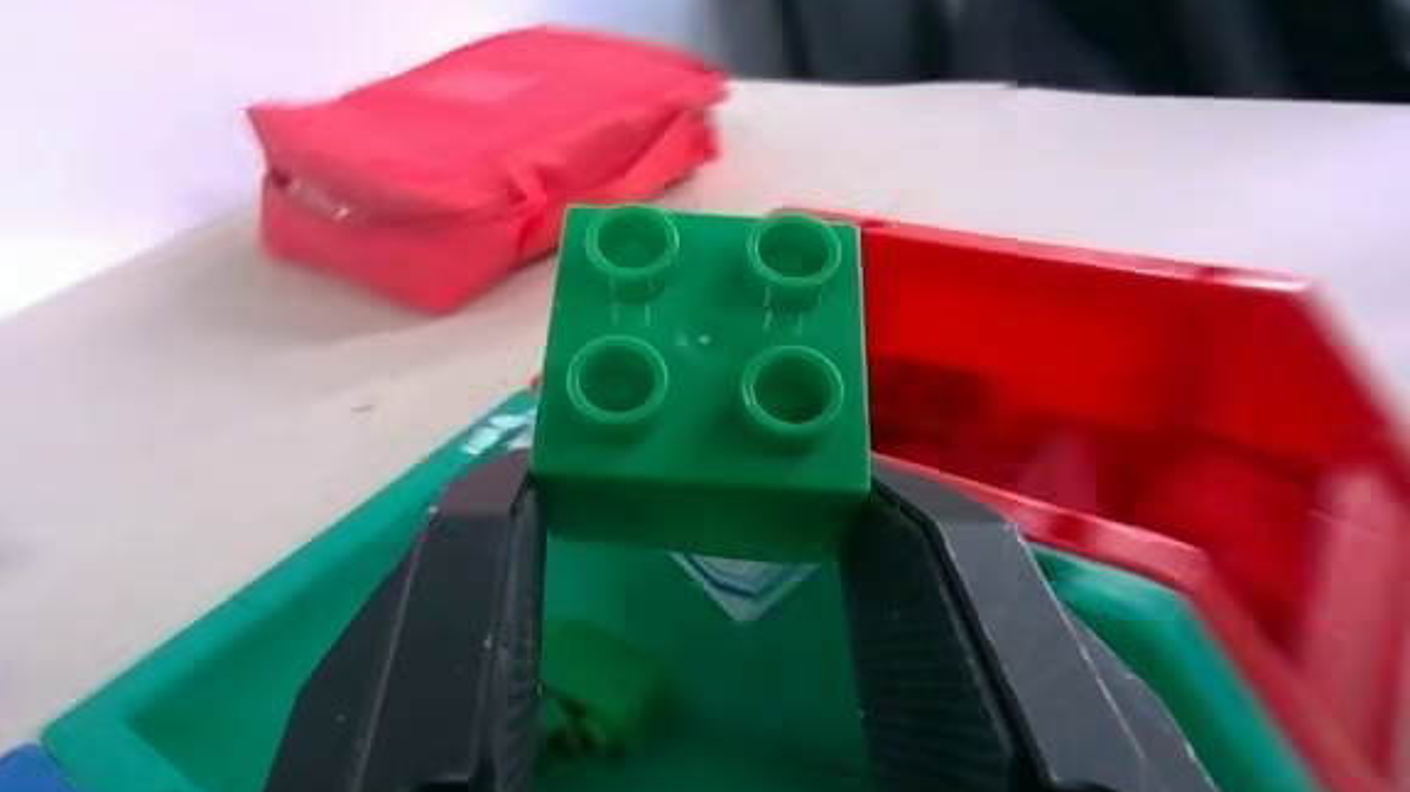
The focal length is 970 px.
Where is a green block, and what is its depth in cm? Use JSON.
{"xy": [705, 425], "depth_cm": 8.7}
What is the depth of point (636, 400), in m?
0.090
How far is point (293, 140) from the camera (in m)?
0.481
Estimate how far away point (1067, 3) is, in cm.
81.1
